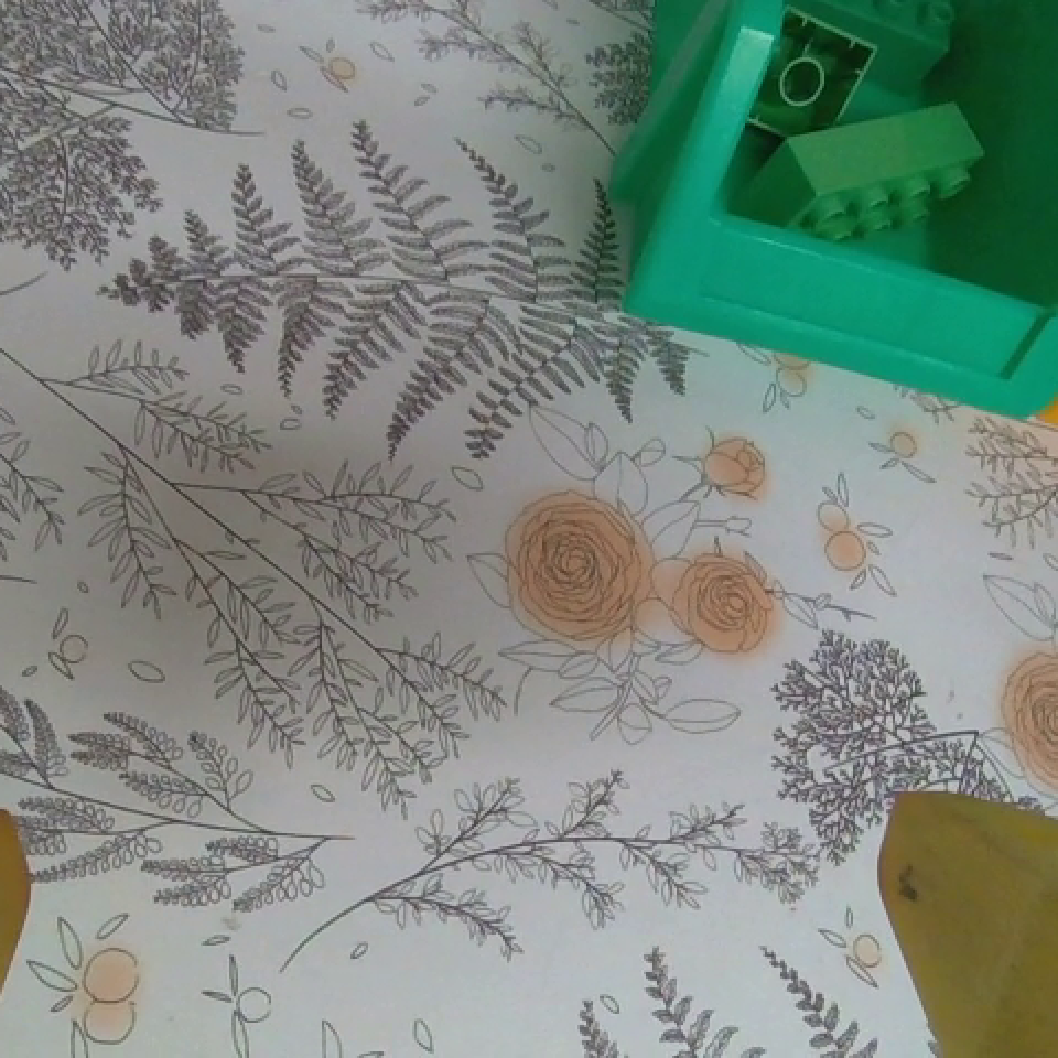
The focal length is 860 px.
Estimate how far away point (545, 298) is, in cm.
24.2
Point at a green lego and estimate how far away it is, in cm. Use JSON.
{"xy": [865, 177], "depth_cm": 23.5}
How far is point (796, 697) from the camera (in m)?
0.223
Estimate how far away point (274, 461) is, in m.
0.211
